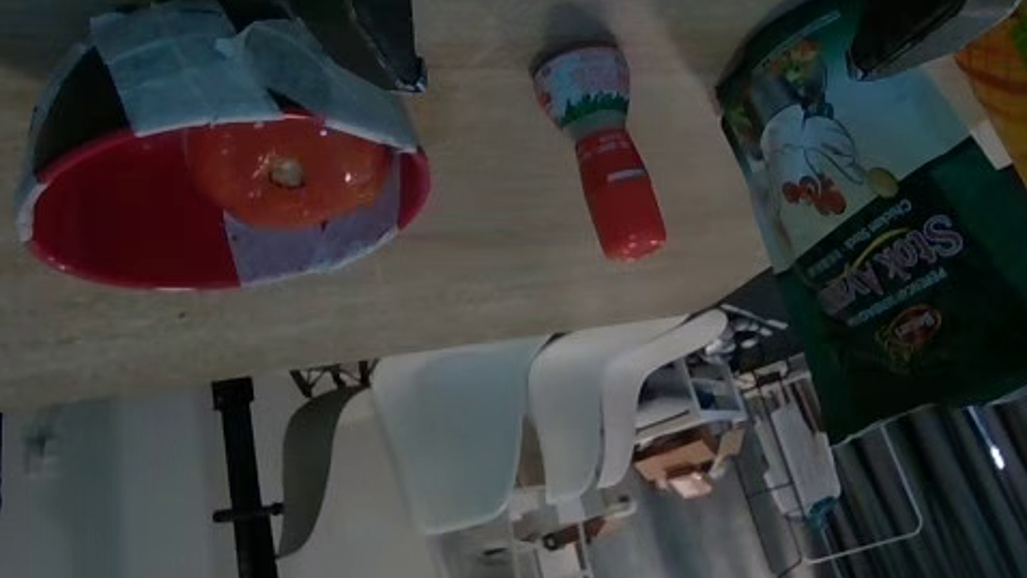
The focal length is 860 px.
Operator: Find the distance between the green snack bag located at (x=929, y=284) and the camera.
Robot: 13.9 inches
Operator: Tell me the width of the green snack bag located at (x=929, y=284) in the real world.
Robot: 7.2 inches
